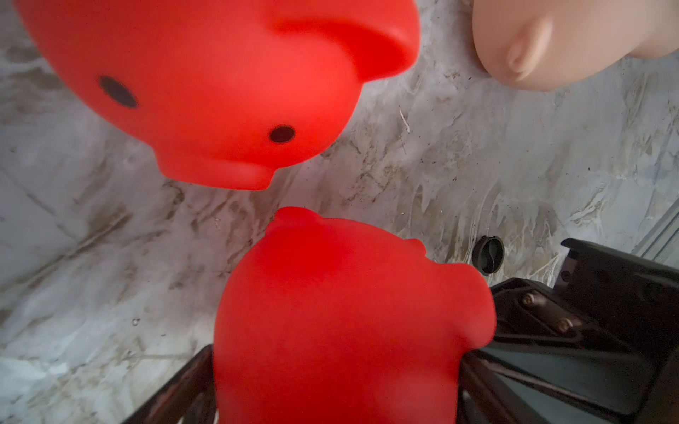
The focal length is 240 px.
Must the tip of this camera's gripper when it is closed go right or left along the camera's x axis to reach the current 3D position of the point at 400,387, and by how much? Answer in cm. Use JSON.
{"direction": "right", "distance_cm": 2.1}

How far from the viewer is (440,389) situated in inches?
3.15

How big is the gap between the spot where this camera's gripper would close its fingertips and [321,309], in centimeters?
2.7

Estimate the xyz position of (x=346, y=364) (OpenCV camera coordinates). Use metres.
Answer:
(0.004, 0.044, 0.077)

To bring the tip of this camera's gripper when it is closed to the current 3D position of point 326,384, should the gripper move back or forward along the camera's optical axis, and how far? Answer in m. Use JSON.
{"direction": "back", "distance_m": 0.019}

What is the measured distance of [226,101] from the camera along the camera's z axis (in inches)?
2.19

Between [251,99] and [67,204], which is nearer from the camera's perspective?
[251,99]

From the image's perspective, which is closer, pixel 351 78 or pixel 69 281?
pixel 351 78

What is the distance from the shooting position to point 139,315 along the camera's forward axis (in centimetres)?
12.8

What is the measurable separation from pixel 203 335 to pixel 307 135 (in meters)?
0.132

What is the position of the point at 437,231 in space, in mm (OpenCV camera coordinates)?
(87, 9, 202)

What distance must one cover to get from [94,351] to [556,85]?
0.310 meters

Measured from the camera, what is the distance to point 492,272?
224mm

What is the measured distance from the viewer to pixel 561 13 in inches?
5.01

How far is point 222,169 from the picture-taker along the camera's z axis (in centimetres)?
7.6

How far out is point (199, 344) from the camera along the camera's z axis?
14.1cm

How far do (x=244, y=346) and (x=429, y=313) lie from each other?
2.52 inches

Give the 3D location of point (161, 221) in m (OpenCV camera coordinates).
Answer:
(-0.092, 0.001, 0.127)

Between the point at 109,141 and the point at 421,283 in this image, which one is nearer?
the point at 421,283

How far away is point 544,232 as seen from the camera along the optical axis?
260 mm

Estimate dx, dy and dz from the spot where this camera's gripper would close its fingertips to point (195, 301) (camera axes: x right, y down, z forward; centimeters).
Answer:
(-8.0, -0.7, 4.2)

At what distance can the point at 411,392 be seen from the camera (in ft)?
0.257

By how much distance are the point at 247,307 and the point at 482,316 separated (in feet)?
0.270

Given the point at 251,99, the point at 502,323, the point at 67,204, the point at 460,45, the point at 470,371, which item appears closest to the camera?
the point at 251,99

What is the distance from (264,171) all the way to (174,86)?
0.036 metres

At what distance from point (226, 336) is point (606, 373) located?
139 mm

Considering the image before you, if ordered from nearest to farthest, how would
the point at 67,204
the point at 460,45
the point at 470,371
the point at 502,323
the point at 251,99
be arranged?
the point at 251,99 → the point at 470,371 → the point at 67,204 → the point at 502,323 → the point at 460,45
